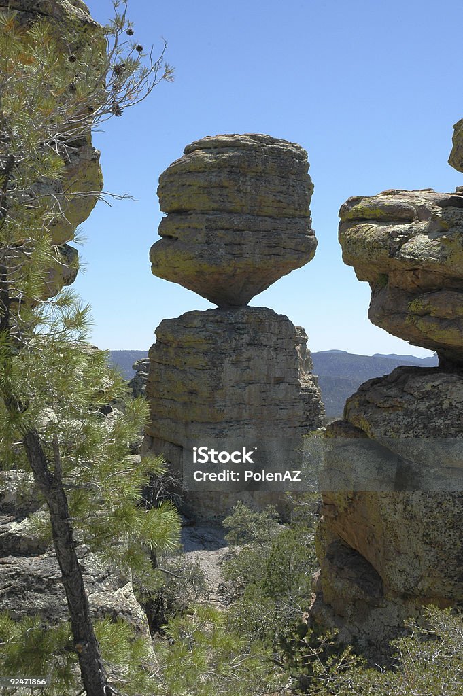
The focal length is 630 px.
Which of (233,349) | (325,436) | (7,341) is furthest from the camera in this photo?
(233,349)

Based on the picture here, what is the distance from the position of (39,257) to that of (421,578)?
19.9 ft

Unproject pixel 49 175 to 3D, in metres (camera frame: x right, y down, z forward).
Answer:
(-1.46, -1.38, 5.08)

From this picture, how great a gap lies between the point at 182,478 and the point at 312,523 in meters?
4.71

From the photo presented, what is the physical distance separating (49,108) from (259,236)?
49.7ft

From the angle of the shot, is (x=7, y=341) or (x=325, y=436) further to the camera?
(x=325, y=436)

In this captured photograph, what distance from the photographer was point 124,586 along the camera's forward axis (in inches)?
283

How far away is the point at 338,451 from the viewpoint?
365 inches

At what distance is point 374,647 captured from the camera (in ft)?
27.5

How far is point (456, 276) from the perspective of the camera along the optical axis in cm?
843

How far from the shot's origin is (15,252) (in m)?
5.19

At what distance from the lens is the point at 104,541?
5.57 m

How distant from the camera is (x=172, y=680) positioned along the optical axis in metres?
5.59

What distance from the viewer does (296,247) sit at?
20328mm

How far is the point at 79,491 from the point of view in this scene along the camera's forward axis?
540 cm

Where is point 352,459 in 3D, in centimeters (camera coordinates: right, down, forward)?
(172, 158, 900)

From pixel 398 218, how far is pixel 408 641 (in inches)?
221

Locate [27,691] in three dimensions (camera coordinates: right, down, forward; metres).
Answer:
(-1.74, 2.92, 5.39)

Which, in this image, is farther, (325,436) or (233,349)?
(233,349)

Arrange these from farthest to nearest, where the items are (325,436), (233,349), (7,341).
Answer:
(233,349) > (325,436) > (7,341)

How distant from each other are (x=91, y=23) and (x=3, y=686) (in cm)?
711

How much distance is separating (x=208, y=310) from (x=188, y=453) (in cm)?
447
